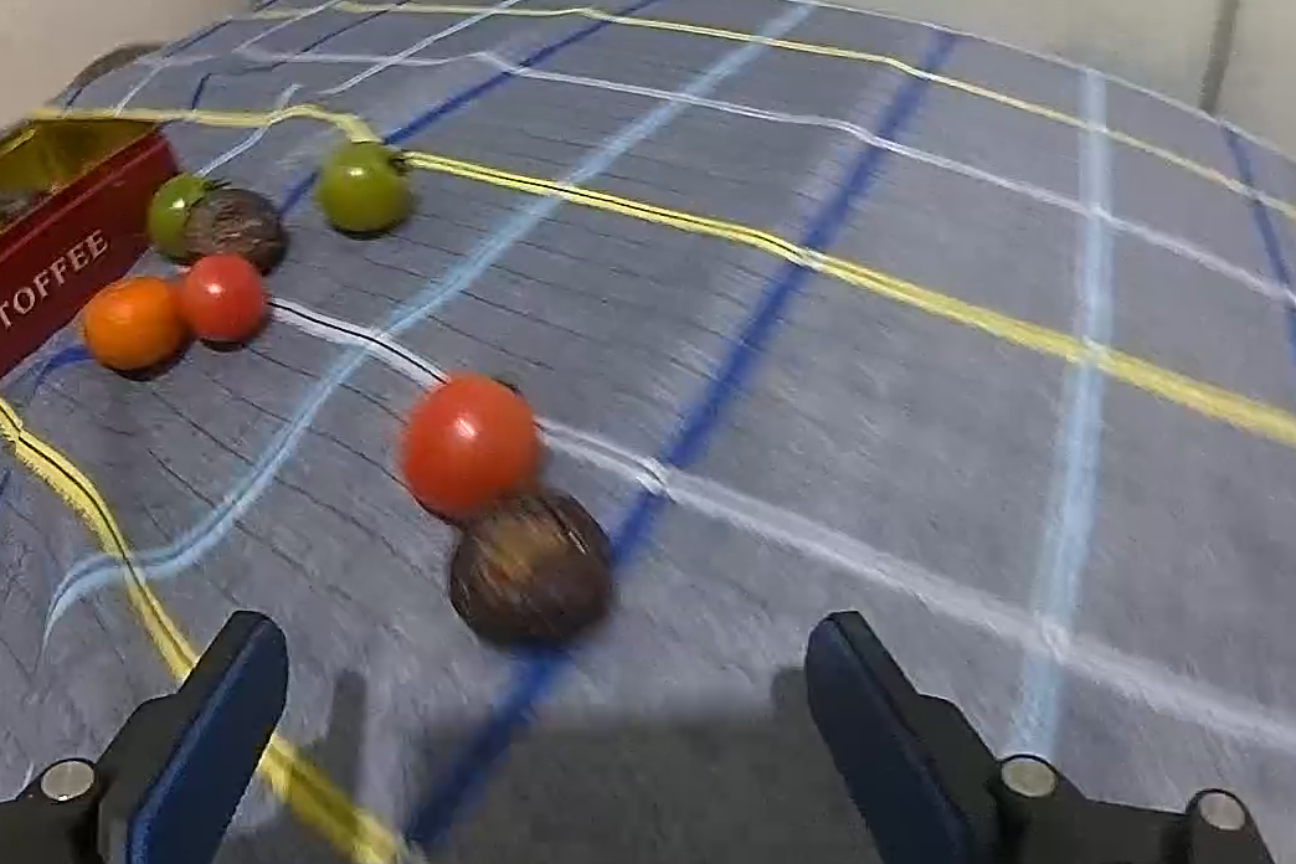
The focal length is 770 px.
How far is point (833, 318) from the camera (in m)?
0.224
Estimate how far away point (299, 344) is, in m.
0.243
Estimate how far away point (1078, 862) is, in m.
0.051
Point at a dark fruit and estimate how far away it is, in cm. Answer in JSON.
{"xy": [529, 566], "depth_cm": 15.2}
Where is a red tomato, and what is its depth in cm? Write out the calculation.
Position in the image: (471, 445)
Opposite edges: (399, 476), (531, 411)
Apparent span = √((531 − 399)² + (476 − 411)²) = 147 px
Real span ≈ 3.5 cm
Depth = focal length × real span / apparent span = 770 × 3.5 / 147 = 18.3 cm
